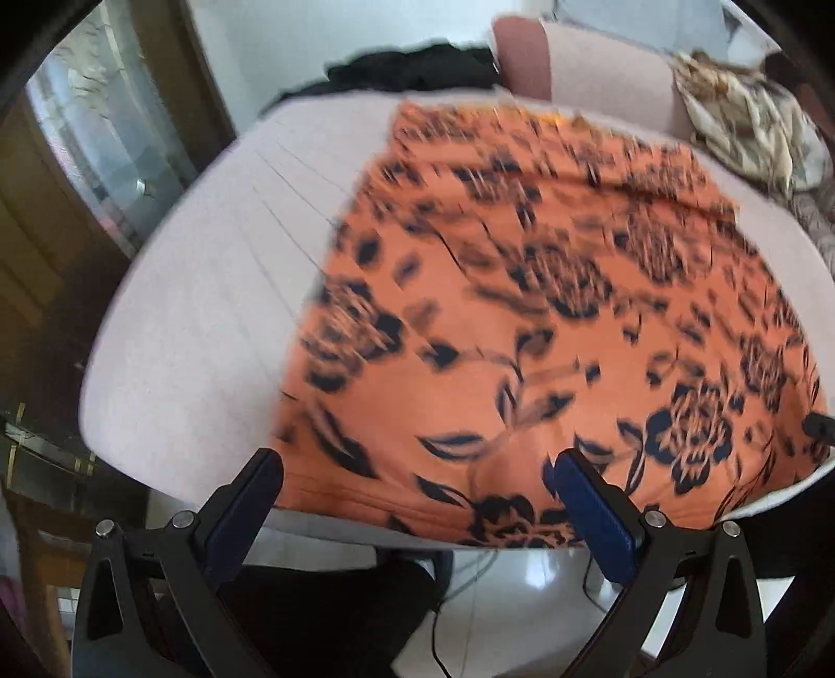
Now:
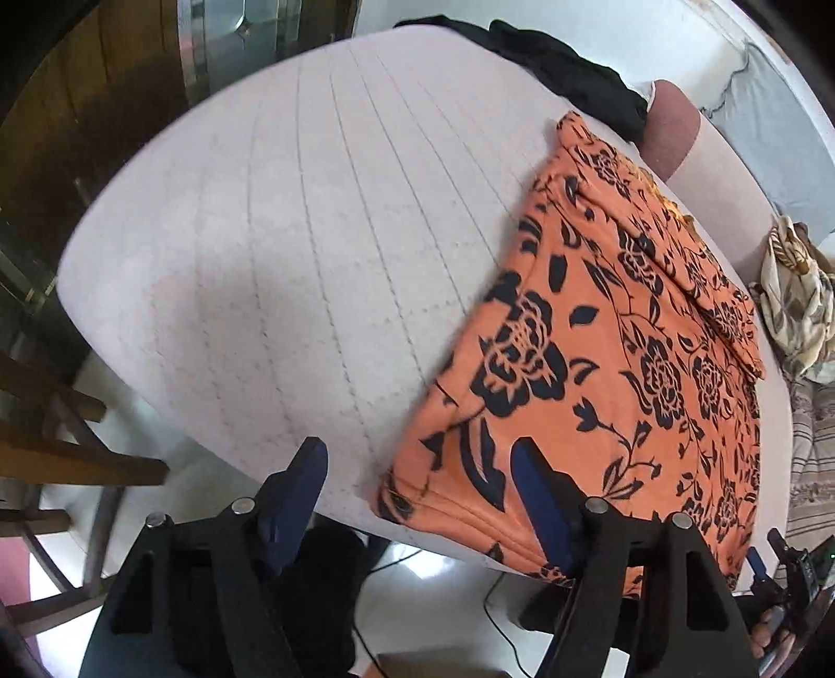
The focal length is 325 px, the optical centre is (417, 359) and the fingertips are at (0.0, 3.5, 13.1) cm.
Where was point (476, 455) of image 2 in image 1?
[328, 435]
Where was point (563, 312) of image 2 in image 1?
[384, 277]
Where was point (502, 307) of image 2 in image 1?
[314, 305]
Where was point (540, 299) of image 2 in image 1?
[352, 280]
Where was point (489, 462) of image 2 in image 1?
[340, 437]
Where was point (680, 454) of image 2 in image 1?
[629, 341]
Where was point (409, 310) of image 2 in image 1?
[259, 343]
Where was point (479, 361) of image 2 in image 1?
[304, 356]
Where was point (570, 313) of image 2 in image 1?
[392, 273]
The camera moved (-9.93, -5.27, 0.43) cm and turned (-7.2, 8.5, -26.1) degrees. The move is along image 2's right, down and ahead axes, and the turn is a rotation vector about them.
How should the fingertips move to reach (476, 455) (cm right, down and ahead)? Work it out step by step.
In image 1: (328, 435)
Lens distortion: small
With the camera's turn undone = (328, 435) rotated by (7.2, -8.5, 26.1) degrees = (260, 338)
Disparity in x = 260 - 476 = -216 px
Pixels from centre = 260 - 417 = -157 px
Depth = (focal length × move right - pixels from centre × move ahead) / disparity = (325 × (-9.93) - (-157) × 0.43) / (-216) = (-3227.25 - (-67.51)) / (-216) = -3159.74 / (-216) = 14.6 cm
Right of the camera ≈ 2.8 cm
Down from the camera ≈ 4.5 cm
Offset = (right, down, depth) - fingertips = (2.8, 4.5, 14.6) - (0.0, 3.5, 13.1) = (2.8, 1.0, 1.5) cm
Between the fingers? maybe
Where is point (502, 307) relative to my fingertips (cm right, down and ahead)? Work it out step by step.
In image 1: (314, 305)
Lens distortion: small
With the camera's turn undone = (314, 305) rotated by (7.2, -8.5, 26.1) degrees = (303, 203)
Disparity in x = 303 - 502 = -199 px
Pixels from centre = 303 - 417 = -114 px
Depth = (focal length × move right - pixels from centre × move ahead) / disparity = (325 × (-9.93) - (-114) × 0.43) / (-199) = (-3227.25 - (-49.02)) / (-199) = -3178.23 / (-199) = 16.0 cm
Right of the camera = (x - centre x) × depth / focal length = (502 - 417) × 16.0 / 325 = 4.2 cm
Down from the camera = (y - centre y) × depth / focal length = (307 - 359) × 16.0 / 325 = -2.6 cm
Offset = (right, down, depth) - fingertips = (4.2, -2.6, 16.0) - (0.0, 3.5, 13.1) = (4.2, -6.1, 2.9) cm
Between the fingers? no
